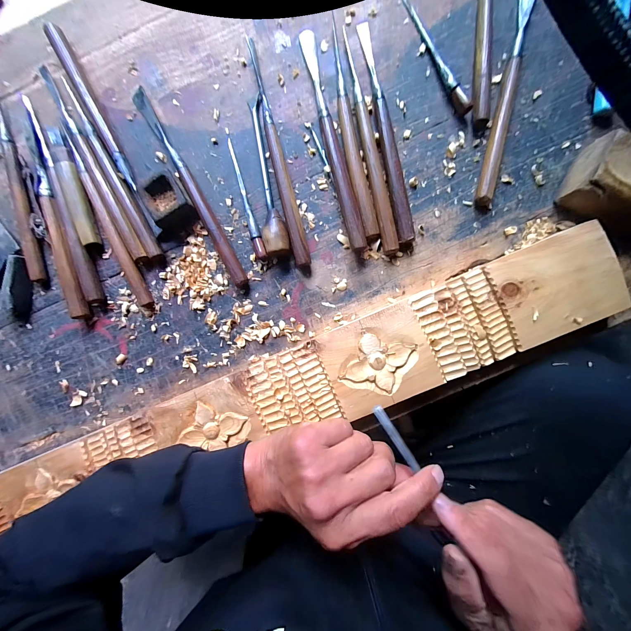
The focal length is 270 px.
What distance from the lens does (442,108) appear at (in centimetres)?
30.9

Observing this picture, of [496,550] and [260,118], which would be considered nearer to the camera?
[496,550]

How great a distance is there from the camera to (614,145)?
25.6cm

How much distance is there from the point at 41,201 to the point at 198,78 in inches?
9.32

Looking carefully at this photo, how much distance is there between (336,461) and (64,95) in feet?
1.659

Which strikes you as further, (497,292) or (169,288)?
(169,288)

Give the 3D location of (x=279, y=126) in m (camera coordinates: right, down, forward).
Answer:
(-0.042, -0.224, 0.315)

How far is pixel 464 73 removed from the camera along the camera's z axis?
0.304 metres

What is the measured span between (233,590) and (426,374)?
26.9 cm

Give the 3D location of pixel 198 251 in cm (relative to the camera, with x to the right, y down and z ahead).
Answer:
(-14.1, -7.7, 32.0)

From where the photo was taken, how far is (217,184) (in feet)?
1.052

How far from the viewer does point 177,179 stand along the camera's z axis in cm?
31.6

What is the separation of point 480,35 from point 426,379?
1.257ft

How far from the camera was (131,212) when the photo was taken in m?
0.315

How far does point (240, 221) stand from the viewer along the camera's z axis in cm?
32.2

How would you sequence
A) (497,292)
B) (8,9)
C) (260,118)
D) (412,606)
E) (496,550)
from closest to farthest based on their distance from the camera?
(496,550)
(412,606)
(497,292)
(260,118)
(8,9)

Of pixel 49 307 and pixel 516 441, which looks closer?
pixel 516 441

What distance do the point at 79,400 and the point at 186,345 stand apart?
157 mm

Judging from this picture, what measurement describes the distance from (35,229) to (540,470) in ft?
2.082

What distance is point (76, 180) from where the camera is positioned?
12.41 inches

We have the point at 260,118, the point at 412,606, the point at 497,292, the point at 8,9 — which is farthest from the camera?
the point at 8,9

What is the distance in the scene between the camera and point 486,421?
0.328 m

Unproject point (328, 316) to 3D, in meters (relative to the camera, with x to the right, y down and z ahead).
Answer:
(0.015, 0.001, 0.317)
